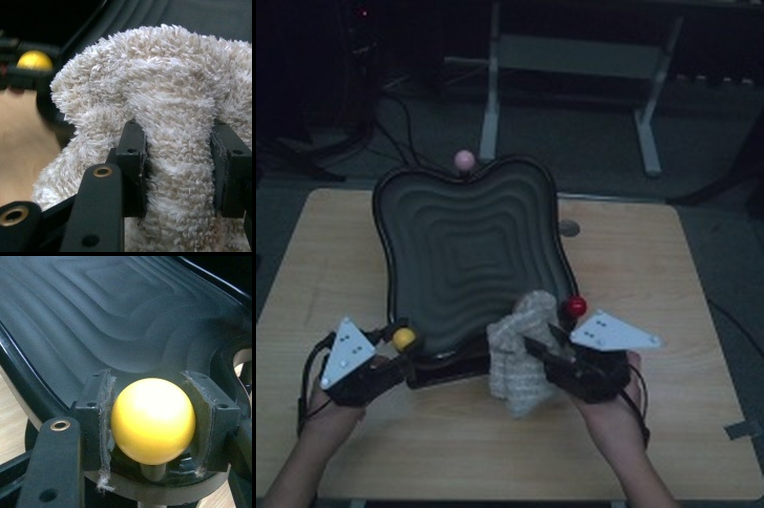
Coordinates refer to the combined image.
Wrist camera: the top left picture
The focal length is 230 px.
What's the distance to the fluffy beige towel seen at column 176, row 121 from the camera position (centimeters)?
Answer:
roughly 8.7 centimeters
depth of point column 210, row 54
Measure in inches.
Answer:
roughly 3.5 inches
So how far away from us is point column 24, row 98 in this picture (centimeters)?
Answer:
roughly 43.8 centimeters
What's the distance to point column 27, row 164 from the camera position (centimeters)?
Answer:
roughly 32.1 centimeters
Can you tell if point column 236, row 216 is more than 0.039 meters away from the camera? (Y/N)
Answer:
Y
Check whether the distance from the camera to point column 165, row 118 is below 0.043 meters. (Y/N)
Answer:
N
